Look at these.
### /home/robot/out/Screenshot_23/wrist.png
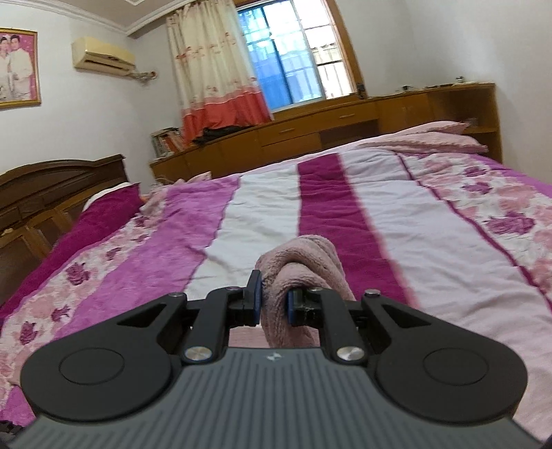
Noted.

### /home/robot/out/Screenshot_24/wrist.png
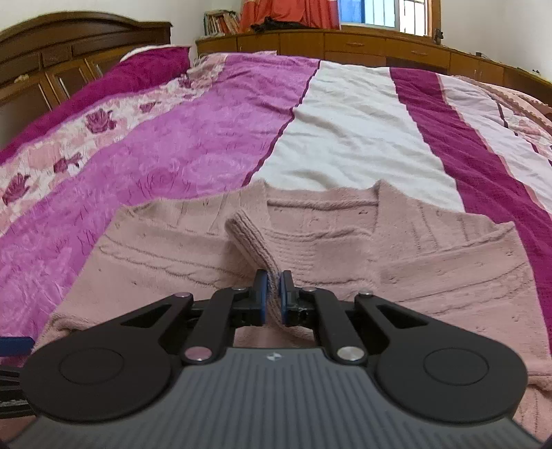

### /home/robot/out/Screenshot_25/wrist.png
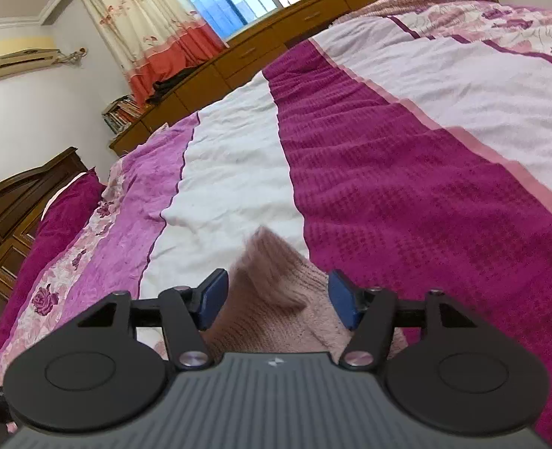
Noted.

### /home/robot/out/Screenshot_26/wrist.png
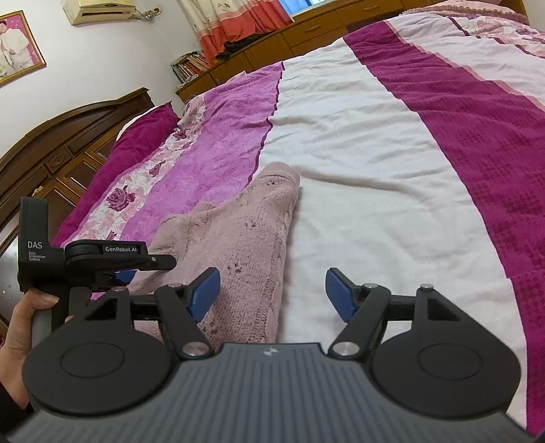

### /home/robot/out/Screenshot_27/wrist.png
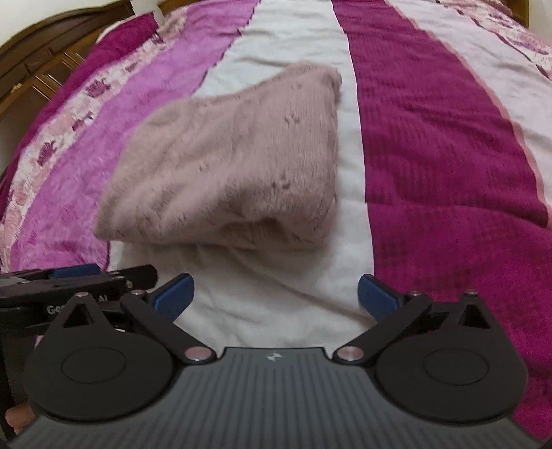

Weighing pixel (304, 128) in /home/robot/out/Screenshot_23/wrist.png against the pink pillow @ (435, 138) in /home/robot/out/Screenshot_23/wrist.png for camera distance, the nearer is the pink pillow @ (435, 138) in /home/robot/out/Screenshot_23/wrist.png.
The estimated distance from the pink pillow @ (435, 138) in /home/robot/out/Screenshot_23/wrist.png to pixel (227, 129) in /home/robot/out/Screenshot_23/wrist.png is 2.00m.
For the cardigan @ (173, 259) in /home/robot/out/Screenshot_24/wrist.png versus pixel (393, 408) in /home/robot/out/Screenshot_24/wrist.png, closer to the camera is pixel (393, 408) in /home/robot/out/Screenshot_24/wrist.png.
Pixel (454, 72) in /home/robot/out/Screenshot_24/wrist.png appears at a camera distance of 1.58m.
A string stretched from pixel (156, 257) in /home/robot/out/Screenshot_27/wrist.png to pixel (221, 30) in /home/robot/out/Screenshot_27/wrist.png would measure 0.81m.
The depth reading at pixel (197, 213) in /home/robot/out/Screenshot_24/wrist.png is 0.28m.
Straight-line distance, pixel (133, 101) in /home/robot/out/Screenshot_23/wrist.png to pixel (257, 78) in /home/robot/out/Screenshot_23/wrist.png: 1.43m.
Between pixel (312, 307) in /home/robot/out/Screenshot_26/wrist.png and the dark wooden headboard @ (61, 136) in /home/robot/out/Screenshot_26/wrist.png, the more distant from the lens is the dark wooden headboard @ (61, 136) in /home/robot/out/Screenshot_26/wrist.png.
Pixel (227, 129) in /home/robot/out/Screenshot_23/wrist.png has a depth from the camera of 2.44m.
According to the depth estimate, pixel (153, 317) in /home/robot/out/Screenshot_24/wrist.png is 0.08m from the camera.
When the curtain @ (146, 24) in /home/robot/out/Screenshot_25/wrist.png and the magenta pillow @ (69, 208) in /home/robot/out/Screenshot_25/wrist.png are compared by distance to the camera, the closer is the magenta pillow.
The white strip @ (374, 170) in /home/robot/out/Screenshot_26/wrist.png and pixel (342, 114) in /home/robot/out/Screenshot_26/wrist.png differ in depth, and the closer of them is the white strip @ (374, 170) in /home/robot/out/Screenshot_26/wrist.png.
